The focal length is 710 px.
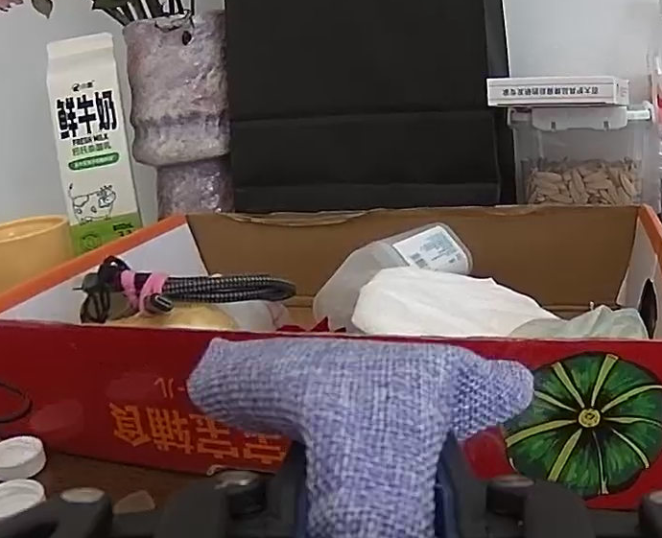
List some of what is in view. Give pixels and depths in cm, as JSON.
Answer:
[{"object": "purple cloth pouch", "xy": [365, 423], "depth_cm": 11.9}]

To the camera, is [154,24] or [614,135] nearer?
[614,135]

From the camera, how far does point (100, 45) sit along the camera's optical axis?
0.67 meters

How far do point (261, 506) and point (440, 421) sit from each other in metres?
0.04

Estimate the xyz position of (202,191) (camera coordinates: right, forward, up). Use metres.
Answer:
(-0.129, 0.710, 0.078)

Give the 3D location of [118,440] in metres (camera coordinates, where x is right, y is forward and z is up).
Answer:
(-0.097, 0.307, -0.077)

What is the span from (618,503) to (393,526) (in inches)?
6.81

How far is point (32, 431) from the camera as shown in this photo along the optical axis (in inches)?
12.92

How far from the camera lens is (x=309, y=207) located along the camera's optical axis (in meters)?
0.66

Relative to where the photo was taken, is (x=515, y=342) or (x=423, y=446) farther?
(x=515, y=342)

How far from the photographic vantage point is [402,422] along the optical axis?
4.73 inches

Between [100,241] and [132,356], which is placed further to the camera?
[100,241]

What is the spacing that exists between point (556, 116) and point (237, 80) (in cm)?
30.0

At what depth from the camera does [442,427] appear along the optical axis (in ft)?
0.41

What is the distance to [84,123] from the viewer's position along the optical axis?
2.174 ft

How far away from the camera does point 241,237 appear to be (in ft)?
1.68

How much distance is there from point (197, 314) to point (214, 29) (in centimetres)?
41.7

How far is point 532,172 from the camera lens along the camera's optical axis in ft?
1.89
